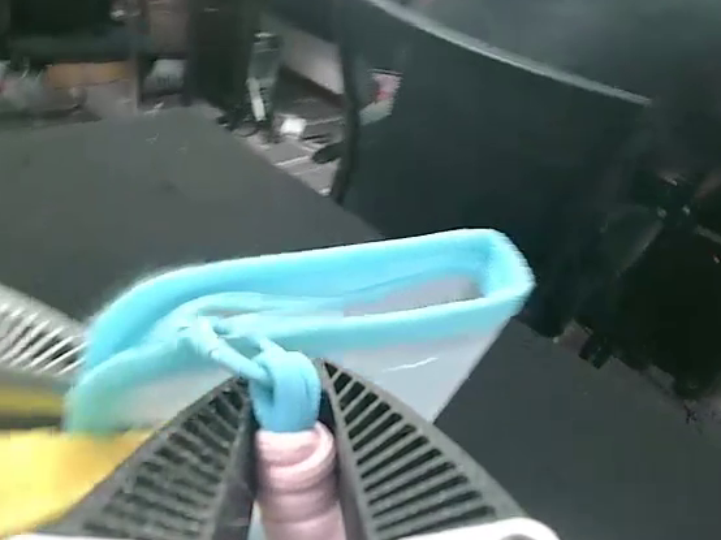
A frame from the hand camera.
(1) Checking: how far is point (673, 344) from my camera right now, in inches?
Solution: Approximately 51.6 in.
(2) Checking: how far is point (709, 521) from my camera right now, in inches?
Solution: Approximately 15.8 in.
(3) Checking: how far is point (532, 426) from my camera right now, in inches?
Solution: Approximately 17.1 in.
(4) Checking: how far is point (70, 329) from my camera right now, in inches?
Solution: Approximately 6.4 in.
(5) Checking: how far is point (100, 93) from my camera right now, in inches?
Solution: Approximately 79.8 in.
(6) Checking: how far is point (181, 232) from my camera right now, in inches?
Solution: Approximately 20.7 in.
